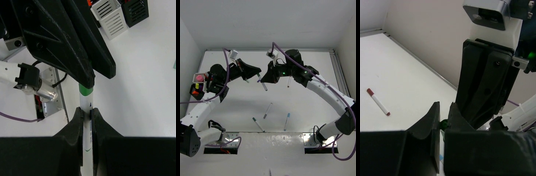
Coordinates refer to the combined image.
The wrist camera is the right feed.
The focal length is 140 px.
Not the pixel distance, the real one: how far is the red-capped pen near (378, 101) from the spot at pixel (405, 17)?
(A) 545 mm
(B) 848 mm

(A)

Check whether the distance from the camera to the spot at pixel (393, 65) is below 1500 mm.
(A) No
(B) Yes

(B)

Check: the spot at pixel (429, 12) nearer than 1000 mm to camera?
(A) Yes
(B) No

(A)

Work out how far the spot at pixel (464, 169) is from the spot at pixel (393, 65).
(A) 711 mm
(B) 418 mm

(A)

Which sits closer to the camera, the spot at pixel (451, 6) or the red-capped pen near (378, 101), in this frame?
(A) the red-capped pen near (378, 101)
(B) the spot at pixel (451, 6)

(A)

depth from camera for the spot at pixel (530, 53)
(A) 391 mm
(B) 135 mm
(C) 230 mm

(C)

